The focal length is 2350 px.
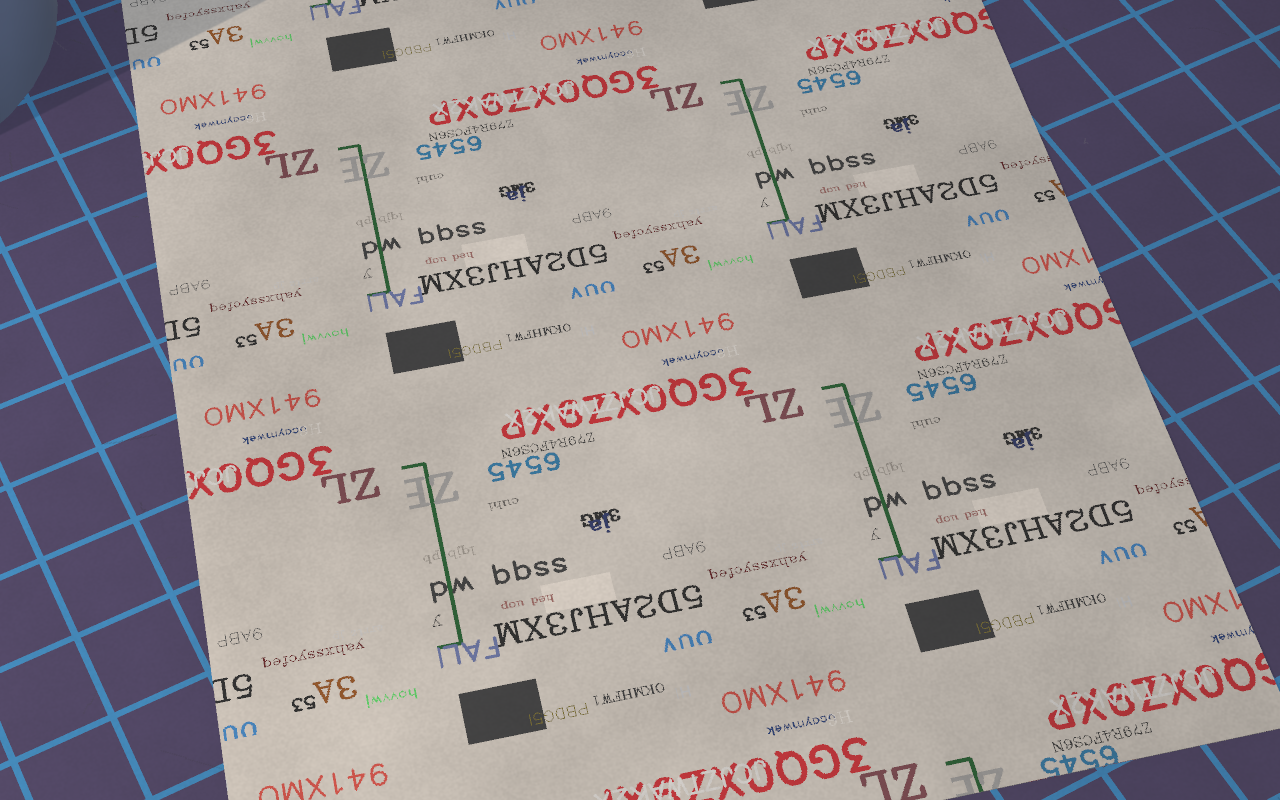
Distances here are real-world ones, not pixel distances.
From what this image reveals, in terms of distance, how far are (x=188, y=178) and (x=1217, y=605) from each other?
25.5cm

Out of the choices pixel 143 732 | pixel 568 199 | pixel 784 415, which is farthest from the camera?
pixel 568 199

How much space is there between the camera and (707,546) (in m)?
0.495

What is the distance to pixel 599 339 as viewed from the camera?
52.7 centimetres

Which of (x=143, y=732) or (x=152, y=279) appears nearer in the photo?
(x=143, y=732)

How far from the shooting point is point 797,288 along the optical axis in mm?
535

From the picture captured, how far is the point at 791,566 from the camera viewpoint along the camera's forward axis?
492 millimetres

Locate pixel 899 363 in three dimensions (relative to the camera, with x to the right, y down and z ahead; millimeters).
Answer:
(58, -8, 522)

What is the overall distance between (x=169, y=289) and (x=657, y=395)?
115 mm

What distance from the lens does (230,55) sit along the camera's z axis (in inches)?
22.78

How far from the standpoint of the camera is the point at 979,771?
46.4cm

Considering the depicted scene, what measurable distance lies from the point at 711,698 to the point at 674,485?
52mm

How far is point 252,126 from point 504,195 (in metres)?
0.065

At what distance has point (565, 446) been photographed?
51.0cm

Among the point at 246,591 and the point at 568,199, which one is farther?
the point at 568,199

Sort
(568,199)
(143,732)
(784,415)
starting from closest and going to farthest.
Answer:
(143,732) → (784,415) → (568,199)

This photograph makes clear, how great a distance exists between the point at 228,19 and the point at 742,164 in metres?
0.136

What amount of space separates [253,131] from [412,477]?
10.9 centimetres

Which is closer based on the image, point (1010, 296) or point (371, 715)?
point (371, 715)

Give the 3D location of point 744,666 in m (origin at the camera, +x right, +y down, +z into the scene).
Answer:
(0.021, 0.054, 0.478)

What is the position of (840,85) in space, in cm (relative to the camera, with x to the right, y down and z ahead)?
(4.9, -7.6, 57.1)

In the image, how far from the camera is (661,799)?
1.514ft

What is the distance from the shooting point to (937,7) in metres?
0.586
